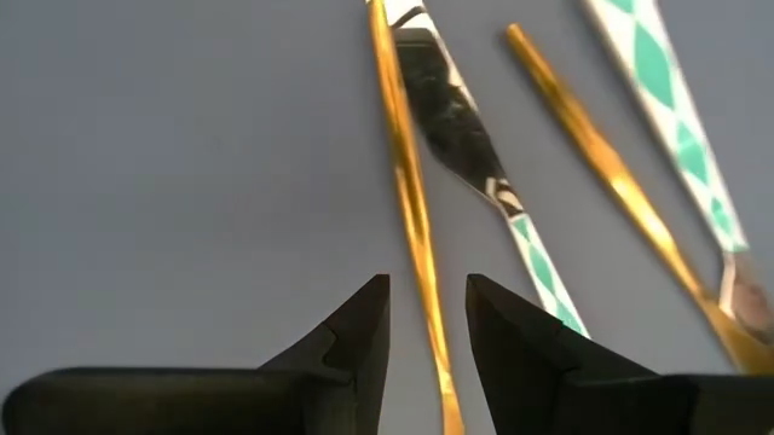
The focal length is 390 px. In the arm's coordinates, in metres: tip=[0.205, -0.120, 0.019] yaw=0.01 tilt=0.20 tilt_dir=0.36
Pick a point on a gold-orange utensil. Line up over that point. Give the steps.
Gold-orange utensil: pixel (405, 181)
Where the gripper would land: (400, 247)
Offset right in the image ≈ 0.000 m
Offset up in the image ≈ 0.025 m
Image right, in the arm's axes = (cos(yaw), sin(yaw)) = (cos(0.01), sin(0.01)) = (1.000, 0.010)
Image up, in the arm's axes = (-sin(yaw), cos(yaw)) = (-0.010, 1.000)
Move = offset right × image right + offset up × image up = 0.000 × (1.000, 0.010) + 0.025 × (-0.010, 1.000) = (0.000, 0.025) m
New position = tip + move = (0.205, -0.120) + (0.000, 0.025) = (0.205, -0.095) m
Length of the move = √(0.000² + 0.025²) = 0.025 m
Lined up to begin with (within 0.02 m)? 0.025 ≥ 0.02, so no
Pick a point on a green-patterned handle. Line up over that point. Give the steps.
Green-patterned handle: pixel (542, 264)
Where the gripper would land: (400, 247)
Offset right in the image ≈ 0.055 m
Offset up in the image ≈ -0.010 m
Image right, in the arm's axes = (cos(yaw), sin(yaw)) = (cos(0.01), sin(0.01)) = (1.000, 0.010)
Image up, in the arm's axes = (-sin(yaw), cos(yaw)) = (-0.010, 1.000)
Move = offset right × image right + offset up × image up = 0.055 × (1.000, 0.010) + (-0.010) × (-0.010, 1.000) = (0.055, -0.009) m
New position = tip + move = (0.205, -0.120) + (0.055, -0.009) = (0.260, -0.129) m
Length of the move = √(0.055² + (-0.009)²) = 0.056 m
Lined up to begin with (within 0.02 m)? 0.056 ≥ 0.02, so no
